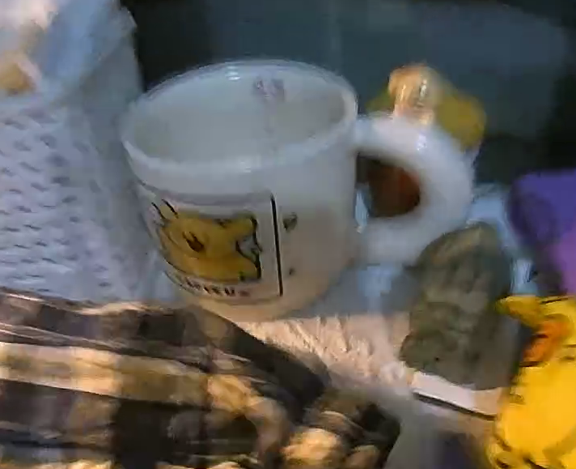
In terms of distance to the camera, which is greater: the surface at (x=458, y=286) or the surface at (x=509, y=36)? The surface at (x=509, y=36)
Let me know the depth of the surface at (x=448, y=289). 16.8 cm
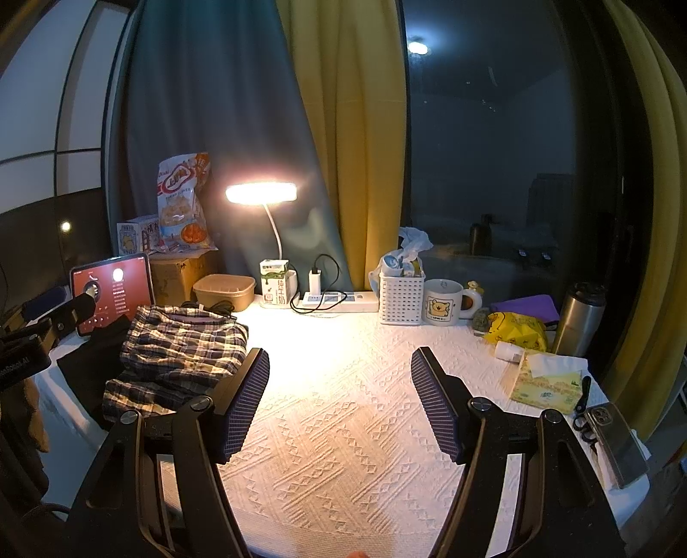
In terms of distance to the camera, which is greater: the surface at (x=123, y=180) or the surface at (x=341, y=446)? The surface at (x=123, y=180)
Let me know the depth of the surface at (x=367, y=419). 33.7 cm
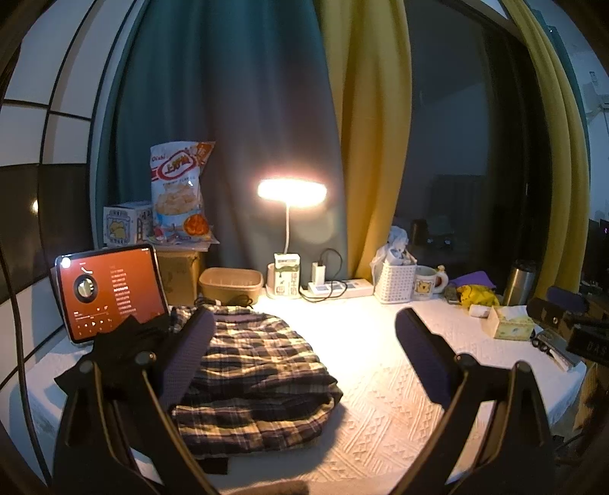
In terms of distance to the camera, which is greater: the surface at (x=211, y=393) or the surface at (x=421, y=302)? The surface at (x=421, y=302)
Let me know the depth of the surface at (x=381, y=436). 23.3 cm
